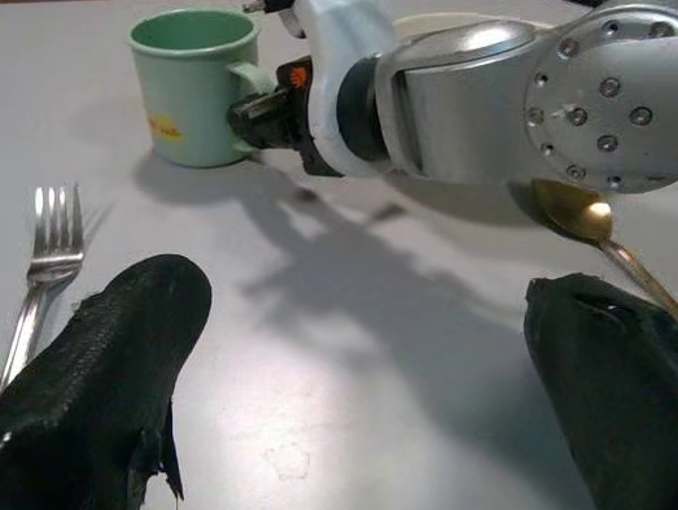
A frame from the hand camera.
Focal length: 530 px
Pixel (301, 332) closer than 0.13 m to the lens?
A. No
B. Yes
A.
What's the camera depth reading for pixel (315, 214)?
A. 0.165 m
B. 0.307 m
B.
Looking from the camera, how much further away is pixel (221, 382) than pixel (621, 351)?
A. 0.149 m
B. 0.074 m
A.
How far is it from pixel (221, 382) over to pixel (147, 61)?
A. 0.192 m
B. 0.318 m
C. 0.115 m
A.
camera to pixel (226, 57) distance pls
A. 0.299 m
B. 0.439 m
A.
